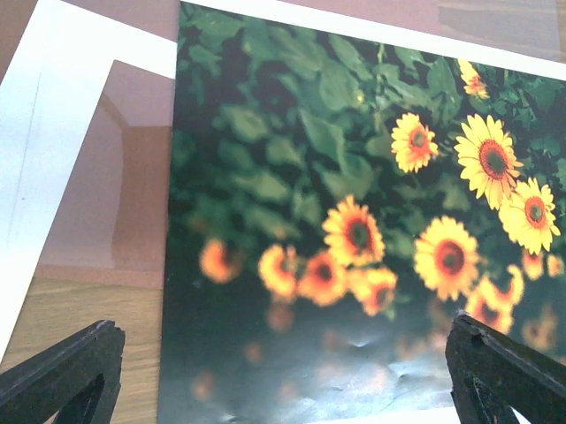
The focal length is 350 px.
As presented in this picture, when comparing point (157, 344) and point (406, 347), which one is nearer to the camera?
point (157, 344)

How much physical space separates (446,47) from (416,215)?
0.147 metres

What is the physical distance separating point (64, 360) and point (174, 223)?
0.450 feet

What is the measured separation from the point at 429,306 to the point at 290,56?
0.198 meters

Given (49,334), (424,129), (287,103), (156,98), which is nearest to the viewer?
(49,334)

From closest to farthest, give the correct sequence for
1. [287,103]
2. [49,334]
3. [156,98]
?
[49,334], [156,98], [287,103]

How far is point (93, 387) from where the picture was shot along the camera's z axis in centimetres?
8.3

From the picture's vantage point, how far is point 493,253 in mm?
261

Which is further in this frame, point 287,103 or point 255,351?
point 287,103

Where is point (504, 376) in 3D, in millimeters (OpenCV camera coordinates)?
(46, 33, 70)

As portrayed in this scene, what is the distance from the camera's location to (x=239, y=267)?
21.1 centimetres

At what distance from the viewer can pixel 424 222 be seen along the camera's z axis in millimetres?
249

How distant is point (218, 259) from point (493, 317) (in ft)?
0.671

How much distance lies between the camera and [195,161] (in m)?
0.213

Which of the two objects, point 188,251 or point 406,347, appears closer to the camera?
point 188,251

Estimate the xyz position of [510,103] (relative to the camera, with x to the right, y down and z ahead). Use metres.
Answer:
(0.193, -0.095, 0.290)

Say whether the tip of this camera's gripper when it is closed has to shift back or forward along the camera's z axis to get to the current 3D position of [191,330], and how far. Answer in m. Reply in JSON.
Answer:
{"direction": "forward", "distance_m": 0.104}

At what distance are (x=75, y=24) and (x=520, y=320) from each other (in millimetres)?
365

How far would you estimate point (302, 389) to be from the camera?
0.210 meters

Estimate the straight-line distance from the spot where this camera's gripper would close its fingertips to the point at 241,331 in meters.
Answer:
0.119

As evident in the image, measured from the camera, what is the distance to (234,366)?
20.2 cm

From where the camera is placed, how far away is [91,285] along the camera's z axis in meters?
0.190

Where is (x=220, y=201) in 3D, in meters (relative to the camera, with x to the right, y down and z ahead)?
(-0.037, -0.009, 0.213)

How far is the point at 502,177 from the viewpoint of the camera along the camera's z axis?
27.5cm

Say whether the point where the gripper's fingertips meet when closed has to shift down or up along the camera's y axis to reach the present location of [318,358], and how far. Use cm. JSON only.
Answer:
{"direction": "down", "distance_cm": 5.5}

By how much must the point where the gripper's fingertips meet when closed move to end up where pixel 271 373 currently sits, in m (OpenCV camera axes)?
(-0.007, 0.060, 0.112)

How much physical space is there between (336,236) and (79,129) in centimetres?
16.9
